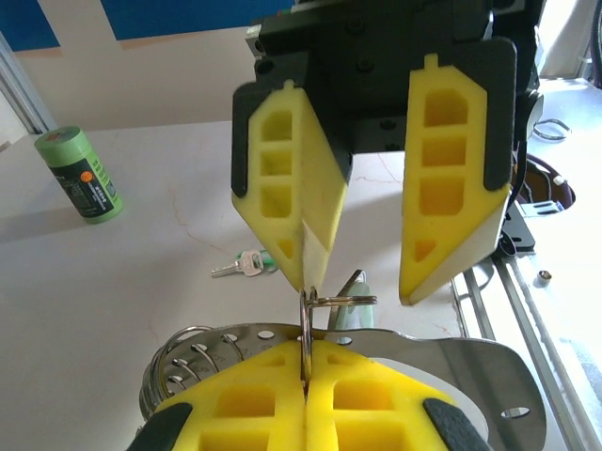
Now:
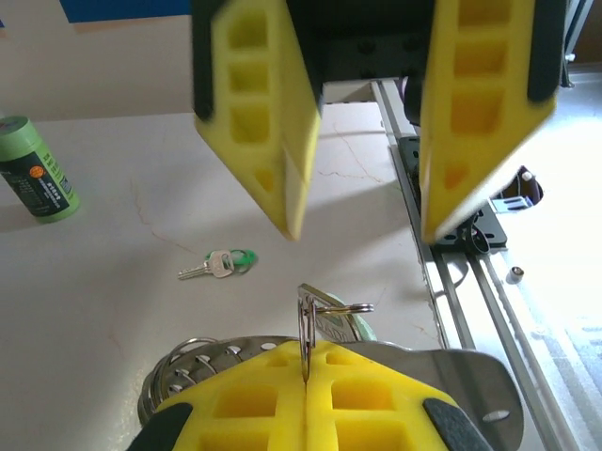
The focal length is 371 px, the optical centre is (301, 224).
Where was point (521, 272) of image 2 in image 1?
[549, 276]
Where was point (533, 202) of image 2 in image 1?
[565, 206]
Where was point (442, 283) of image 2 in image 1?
[467, 285]
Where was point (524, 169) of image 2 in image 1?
[555, 174]
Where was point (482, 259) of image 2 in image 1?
[508, 263]
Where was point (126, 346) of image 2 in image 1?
[163, 336]
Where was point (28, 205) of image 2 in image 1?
[78, 207]
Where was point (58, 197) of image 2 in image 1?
[104, 200]
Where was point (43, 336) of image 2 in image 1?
[90, 325]
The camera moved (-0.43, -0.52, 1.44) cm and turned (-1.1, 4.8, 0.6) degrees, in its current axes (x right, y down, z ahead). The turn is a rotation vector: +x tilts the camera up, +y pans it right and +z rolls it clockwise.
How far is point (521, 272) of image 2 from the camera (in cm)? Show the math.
In image 1: (549, 276)
Lens distortion: small
Corrected for the turn = (549, 276) rotated by (1.1, -4.8, -0.6) degrees = (506, 264)
Parallax in x = 506 − 521 = -15 px
Pixels from centre = 506 − 301 = 205 px
Depth = (focal length × move right − pixels from centre × move ahead) ÷ parallax = (371 × (-0.43) − 205 × 1.44) ÷ (-15) = (-159.53 − 295.2) ÷ (-15) = -454.73 ÷ (-15) = 30.3 cm
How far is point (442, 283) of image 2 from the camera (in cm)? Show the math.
In image 1: (467, 285)
Lens distortion: small
Corrected for the turn = (467, 285) rotated by (1.1, -4.8, -0.6) degrees = (431, 274)
Parallax in x = 431 − 442 = -11 px
Pixels from centre = 431 − 301 = 130 px
Depth = (focal length × move right − pixels from centre × move ahead) ÷ parallax = (371 × (-0.43) − 130 × 1.44) ÷ (-11) = (-159.53 − 187.2) ÷ (-11) = -346.73 ÷ (-11) = 31.5 cm
